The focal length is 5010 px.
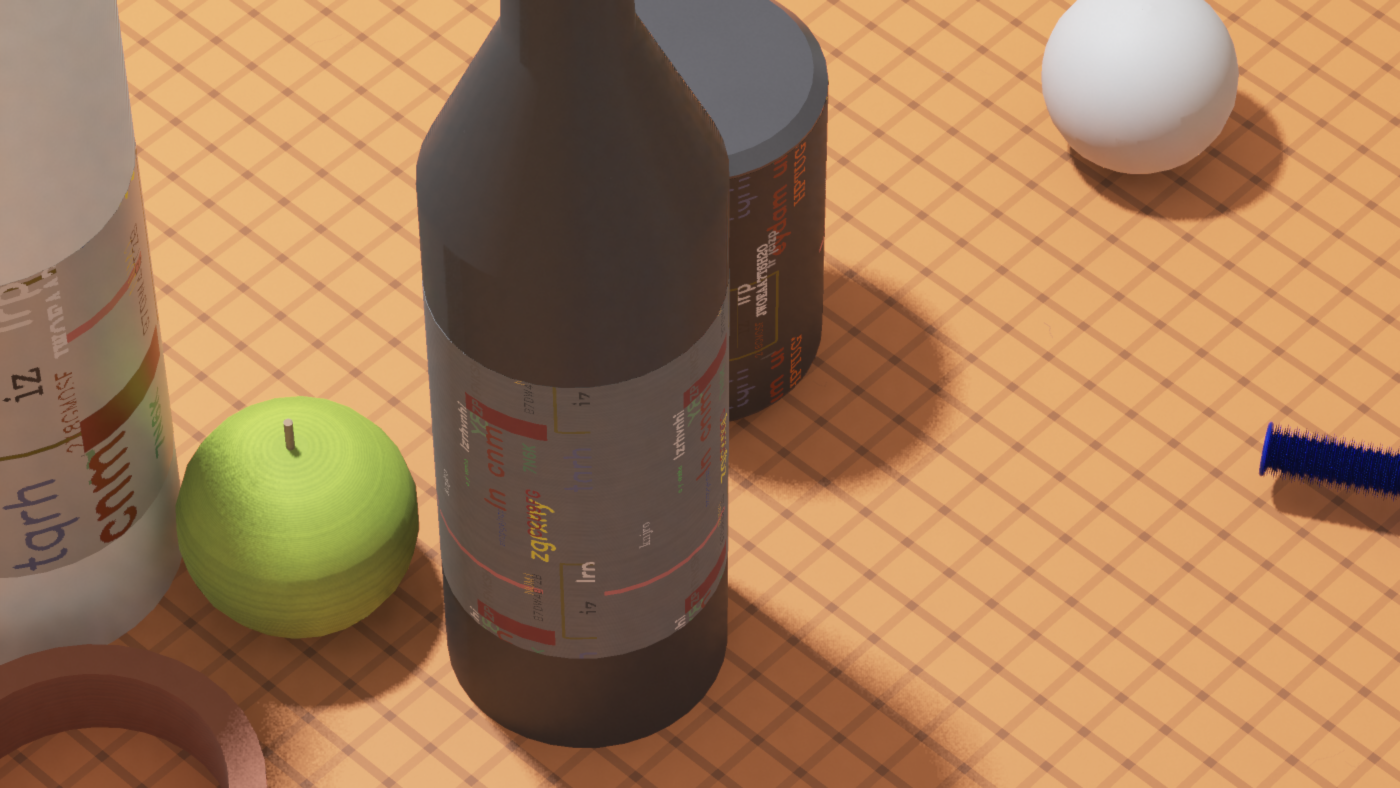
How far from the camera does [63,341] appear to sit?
1.255m

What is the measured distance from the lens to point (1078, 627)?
1.355 metres

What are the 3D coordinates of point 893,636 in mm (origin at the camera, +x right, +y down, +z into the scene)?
(52, 66, 1353)

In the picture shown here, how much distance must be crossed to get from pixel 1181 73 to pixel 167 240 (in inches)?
11.61

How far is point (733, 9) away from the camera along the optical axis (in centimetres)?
135.0

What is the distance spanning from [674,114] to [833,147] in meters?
0.286

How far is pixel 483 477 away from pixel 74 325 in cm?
10.9

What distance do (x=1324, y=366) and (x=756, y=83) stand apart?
0.195m

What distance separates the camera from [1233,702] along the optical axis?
1.339 metres

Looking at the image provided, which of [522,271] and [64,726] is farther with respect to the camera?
[64,726]

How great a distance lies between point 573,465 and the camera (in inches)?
48.71

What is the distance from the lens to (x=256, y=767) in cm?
129.7

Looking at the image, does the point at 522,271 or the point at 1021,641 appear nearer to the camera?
the point at 522,271

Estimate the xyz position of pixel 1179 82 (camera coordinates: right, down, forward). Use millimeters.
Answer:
(136, -88, 1420)

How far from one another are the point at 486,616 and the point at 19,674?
125mm

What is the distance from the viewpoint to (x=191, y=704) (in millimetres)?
1310

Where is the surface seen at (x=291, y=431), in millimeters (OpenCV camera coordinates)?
(-107, 10, 1312)

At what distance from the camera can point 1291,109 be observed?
1.476 metres

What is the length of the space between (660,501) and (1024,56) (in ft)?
0.936

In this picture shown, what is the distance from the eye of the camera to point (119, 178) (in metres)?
1.241
